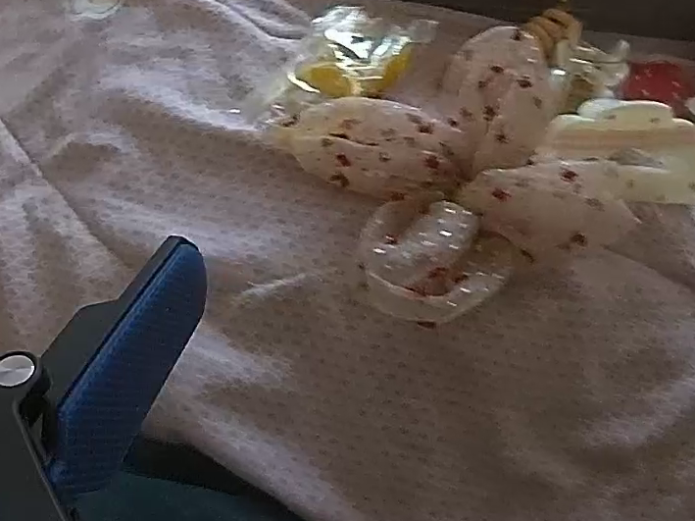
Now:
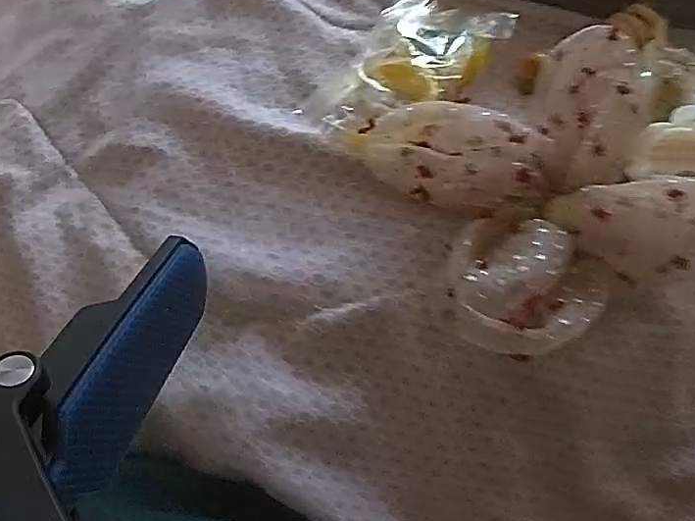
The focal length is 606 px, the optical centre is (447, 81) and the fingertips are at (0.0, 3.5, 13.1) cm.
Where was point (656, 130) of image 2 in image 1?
[561, 121]
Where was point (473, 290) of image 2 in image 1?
[381, 262]
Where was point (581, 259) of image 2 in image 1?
[485, 237]
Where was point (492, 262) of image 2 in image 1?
[401, 239]
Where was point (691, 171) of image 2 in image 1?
[594, 157]
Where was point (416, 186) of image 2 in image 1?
[335, 174]
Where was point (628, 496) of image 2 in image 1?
[546, 465]
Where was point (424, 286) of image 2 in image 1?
[345, 264]
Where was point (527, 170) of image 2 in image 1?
[436, 157]
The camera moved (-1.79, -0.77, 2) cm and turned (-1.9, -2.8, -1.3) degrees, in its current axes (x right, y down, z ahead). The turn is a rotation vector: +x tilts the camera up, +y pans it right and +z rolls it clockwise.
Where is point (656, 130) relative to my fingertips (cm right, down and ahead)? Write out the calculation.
Same point in image 1: (561, 121)
Lens distortion: too large to triangulate
Depth ≈ 19.2 cm
Right of the camera ≈ 6.9 cm
Down from the camera ≈ 1.6 cm
Offset = (right, down, depth) - fingertips = (6.9, 1.6, 19.2) - (0.0, 3.5, 13.1) = (6.9, -1.9, 6.1) cm
Is that point where the fingertips would close? no
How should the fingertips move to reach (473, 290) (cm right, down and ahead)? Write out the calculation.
Same point in image 1: (381, 262)
Lens distortion: small
Corrected for the turn = (381, 262) rotated by (1.9, 2.8, 1.3) degrees = (407, 238)
Disparity in x = 407 - 473 = -66 px
Pixels from centre = 407 - 447 = -40 px
Depth = (focal length × move right - pixels from centre × move ahead) / disparity = (606 × (-1.79) - (-40) × 2) / (-66) = (-1084.74 - (-80)) / (-66) = -1004.74 / (-66) = 15.2 cm
Right of the camera ≈ 0.7 cm
Down from the camera ≈ 5.5 cm
Offset = (right, down, depth) - fingertips = (0.7, 5.5, 15.2) - (0.0, 3.5, 13.1) = (0.7, 2.0, 2.1) cm
Is that point where the fingertips would close? no
